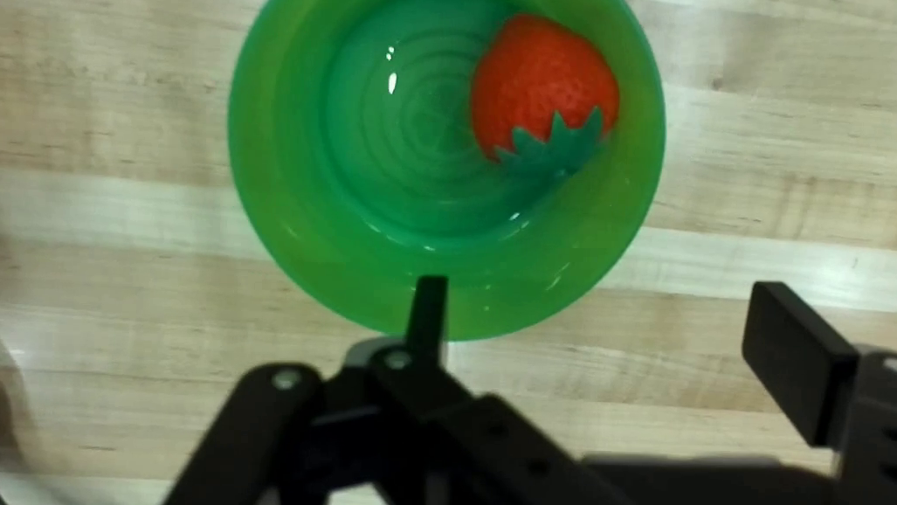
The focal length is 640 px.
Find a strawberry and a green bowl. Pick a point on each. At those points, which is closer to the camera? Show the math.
Strawberry: at (545, 85), depth ~ 18.4 cm
Green bowl: at (378, 200), depth ~ 22.5 cm
Compare the depths: 18.4 < 22.5
Answer: strawberry
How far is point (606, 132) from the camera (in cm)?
20.0
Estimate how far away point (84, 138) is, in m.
0.22
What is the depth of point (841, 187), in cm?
24.1
